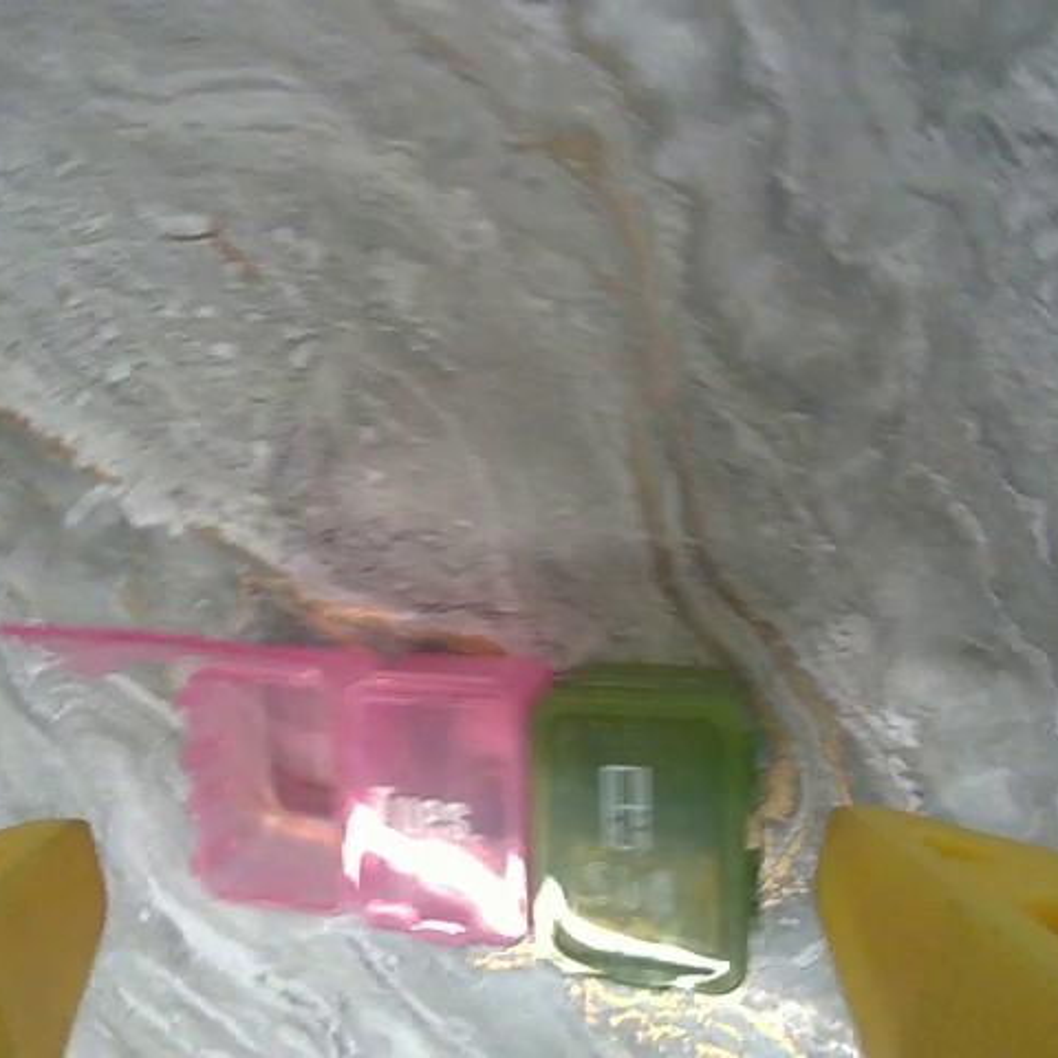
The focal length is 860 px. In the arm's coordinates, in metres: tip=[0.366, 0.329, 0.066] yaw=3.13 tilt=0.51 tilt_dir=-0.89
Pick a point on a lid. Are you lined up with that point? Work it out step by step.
Lid: at (640, 748)
Where the gripper would land: (524, 775)
Gap right in the picture ≈ 0.016 m
Gap up in the picture ≈ 0.005 m
Picture right, in the arm's axes = (cos(yaw), sin(yaw)) = (cos(3.13), sin(3.13)) = (-1.000, 0.012)
Picture up, in the arm's axes = (-sin(yaw), cos(yaw)) = (-0.012, -1.000)
Move = gap right * picture right + gap up * picture up = 0.016 * (-1.000, 0.012) + 0.005 * (-0.012, -1.000) = (-0.016, -0.005) m
Target = tip + move = (0.366, 0.329) + (-0.016, -0.005) = (0.350, 0.324) m
Distance to move = sqrt((-0.016)^2 + (-0.005)^2) = 0.017 m
Lined up (within 0.02 m)? 0.017 < 0.02, so yes
